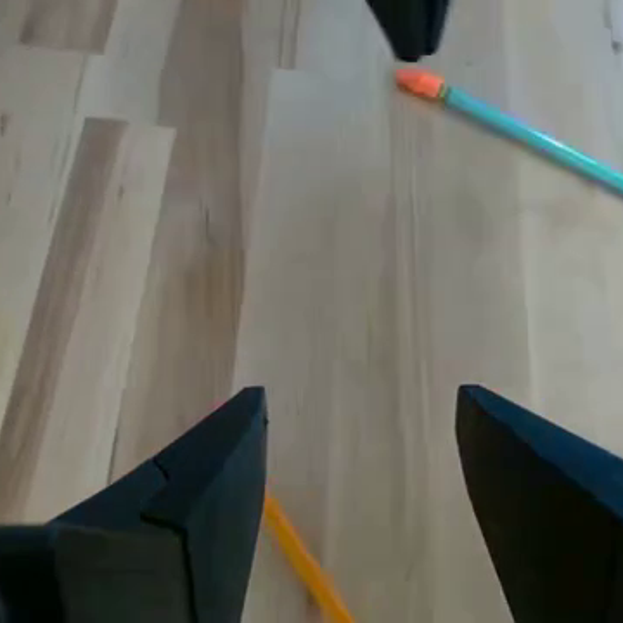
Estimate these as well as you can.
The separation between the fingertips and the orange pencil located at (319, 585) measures 13.7cm.
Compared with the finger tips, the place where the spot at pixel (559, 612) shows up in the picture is lower.
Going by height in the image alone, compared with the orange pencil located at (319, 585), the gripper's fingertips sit higher.
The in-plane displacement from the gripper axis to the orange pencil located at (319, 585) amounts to 1.1cm left and 11.8cm down.
